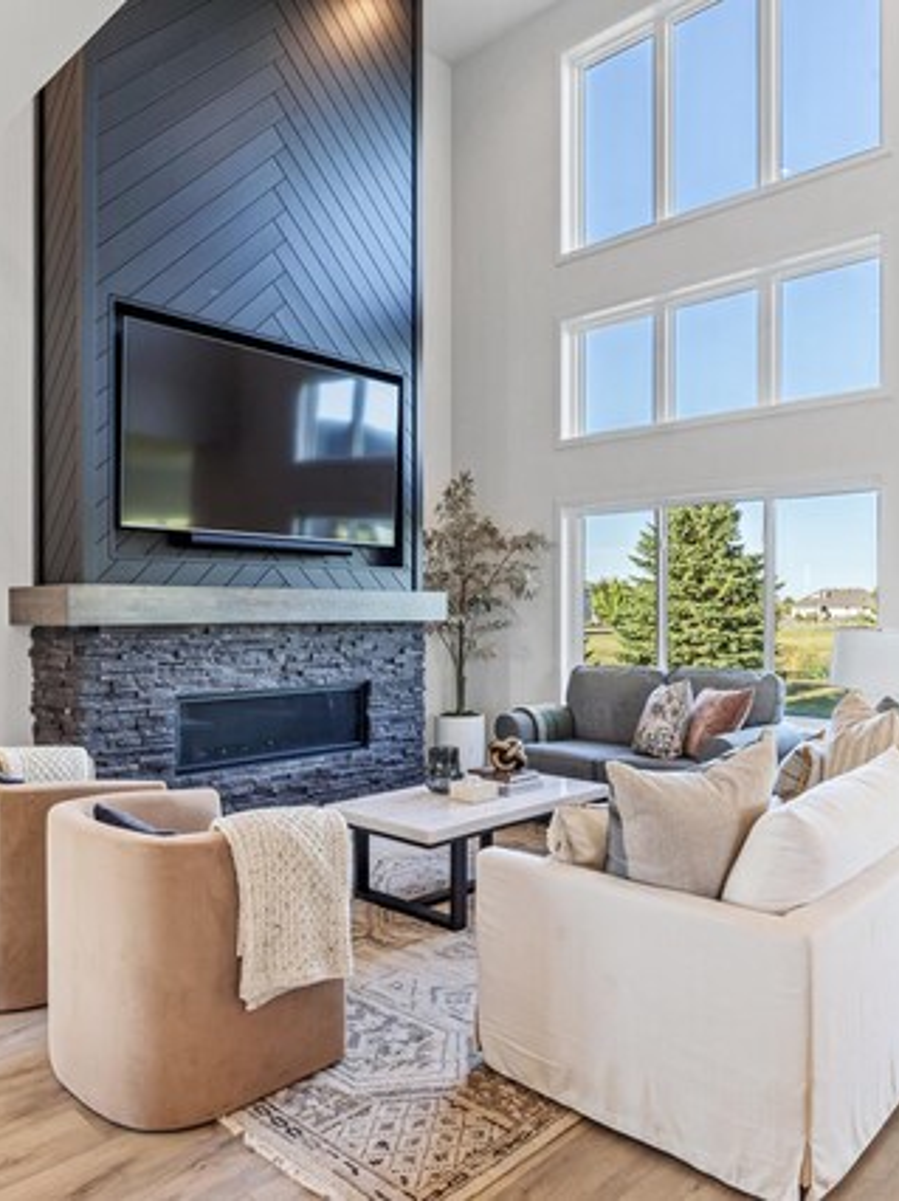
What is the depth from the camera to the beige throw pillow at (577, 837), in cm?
228.9
